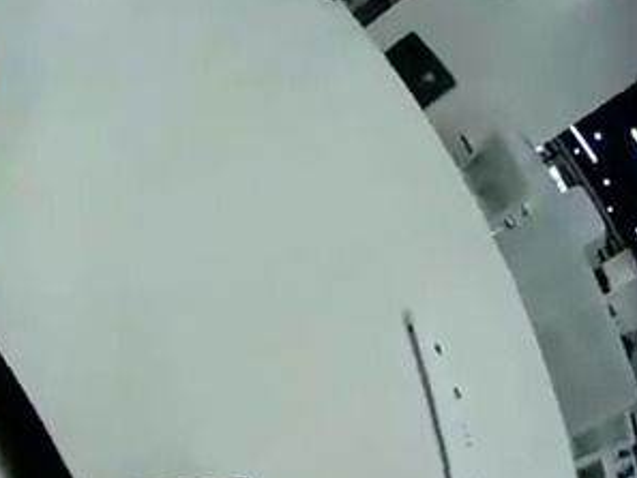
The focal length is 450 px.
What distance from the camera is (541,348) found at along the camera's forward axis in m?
0.846

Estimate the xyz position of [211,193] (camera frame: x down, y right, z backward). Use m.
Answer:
(-0.022, -0.050, -0.207)

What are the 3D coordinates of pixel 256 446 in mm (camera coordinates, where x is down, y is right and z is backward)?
(73, -20, -147)

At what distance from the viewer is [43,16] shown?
0.597ft

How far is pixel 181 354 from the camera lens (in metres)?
0.143

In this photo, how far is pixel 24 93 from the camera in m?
0.147

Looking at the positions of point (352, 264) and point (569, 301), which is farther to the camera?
point (569, 301)

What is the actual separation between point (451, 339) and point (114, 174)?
0.981 feet

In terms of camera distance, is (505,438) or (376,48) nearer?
(505,438)

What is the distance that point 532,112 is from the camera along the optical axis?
2816 millimetres

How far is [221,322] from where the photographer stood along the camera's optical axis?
16.7 centimetres

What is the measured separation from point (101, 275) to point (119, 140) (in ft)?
0.233

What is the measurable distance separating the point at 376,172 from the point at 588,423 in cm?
68.8

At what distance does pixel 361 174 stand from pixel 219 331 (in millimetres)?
263

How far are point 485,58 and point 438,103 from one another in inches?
17.95

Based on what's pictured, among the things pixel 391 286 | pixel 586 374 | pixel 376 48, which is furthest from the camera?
pixel 376 48

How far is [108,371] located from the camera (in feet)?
0.384

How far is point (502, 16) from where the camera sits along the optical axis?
8.269ft

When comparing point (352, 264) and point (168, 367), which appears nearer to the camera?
point (168, 367)

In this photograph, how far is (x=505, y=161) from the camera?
2352 millimetres

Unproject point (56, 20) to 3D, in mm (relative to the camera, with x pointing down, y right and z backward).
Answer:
(-121, -128, -188)

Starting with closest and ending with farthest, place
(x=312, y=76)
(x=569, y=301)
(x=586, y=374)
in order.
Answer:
1. (x=312, y=76)
2. (x=586, y=374)
3. (x=569, y=301)

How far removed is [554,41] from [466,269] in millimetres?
2766
